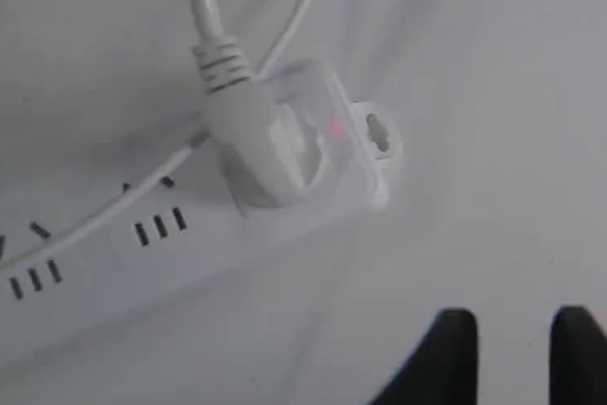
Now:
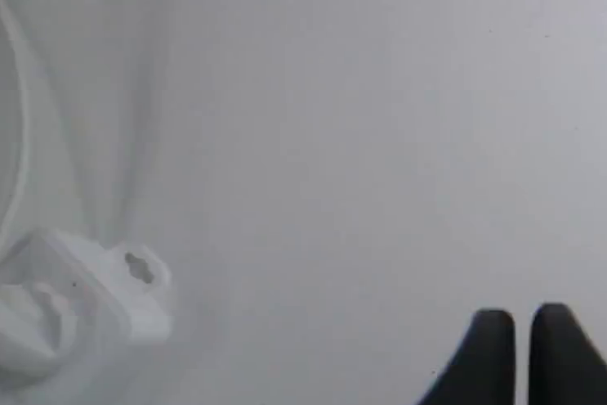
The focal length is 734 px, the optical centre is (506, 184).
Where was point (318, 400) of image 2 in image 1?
[499, 330]
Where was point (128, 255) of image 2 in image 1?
[371, 116]
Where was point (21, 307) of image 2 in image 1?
[293, 133]
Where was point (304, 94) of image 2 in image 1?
[588, 29]
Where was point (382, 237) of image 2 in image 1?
out of view
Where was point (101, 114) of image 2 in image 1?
out of view
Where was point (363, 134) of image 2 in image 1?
out of view
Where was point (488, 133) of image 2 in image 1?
out of view
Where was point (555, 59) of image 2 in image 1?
out of view
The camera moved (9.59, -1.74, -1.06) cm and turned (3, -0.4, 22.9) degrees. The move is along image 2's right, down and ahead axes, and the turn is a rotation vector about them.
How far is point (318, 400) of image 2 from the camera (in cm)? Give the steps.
Same point in image 1: (499, 330)
Lens distortion: small
With the camera's turn undone = (499, 330) rotated by (-3, 0.4, -22.9) degrees = (570, 359)
Disparity in x = 570 - 318 = 252 px
Pixels from centre = 570 - 506 = 64 px
Depth = (focal length * move right - pixels from centre * move ahead) / disparity = (734 * 9.59 - 64 * (-1.06)) / 252 = (7039.06 - (-67.84)) / 252 = 7106.9 / 252 = 28.2 cm
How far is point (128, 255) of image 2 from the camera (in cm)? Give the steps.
Same point in image 1: (371, 116)
Lens distortion: small
With the camera's turn undone = (371, 116) rotated by (-3, 0.4, -22.9) degrees = (368, 210)
Disparity in x = 368 - 128 = 240 px
Pixels from centre = 368 - 506 = -138 px
Depth = (focal length * move right - pixels from centre * move ahead) / disparity = (734 * 9.59 - (-138) * (-1.06)) / 240 = (7039.06 - 146.28) / 240 = 6892.78 / 240 = 28.7 cm
